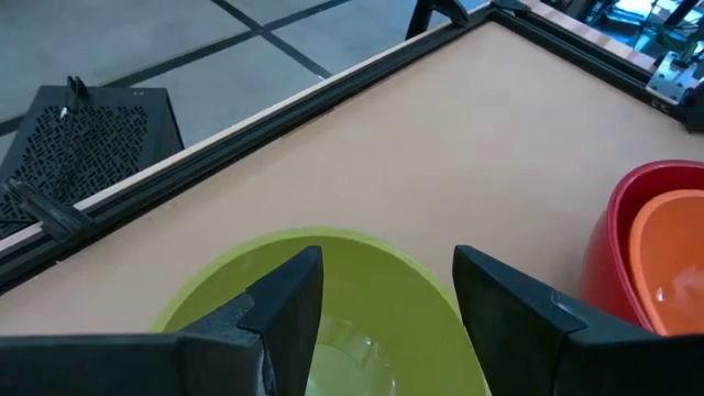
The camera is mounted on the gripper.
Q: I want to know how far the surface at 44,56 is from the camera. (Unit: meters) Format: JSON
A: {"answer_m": 1.748}
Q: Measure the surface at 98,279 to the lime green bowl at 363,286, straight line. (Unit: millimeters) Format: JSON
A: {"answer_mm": 212}
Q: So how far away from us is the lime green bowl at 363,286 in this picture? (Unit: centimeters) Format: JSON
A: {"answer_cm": 25.7}
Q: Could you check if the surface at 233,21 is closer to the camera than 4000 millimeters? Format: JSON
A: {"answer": true}
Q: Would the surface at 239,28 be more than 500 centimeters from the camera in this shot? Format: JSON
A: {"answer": false}
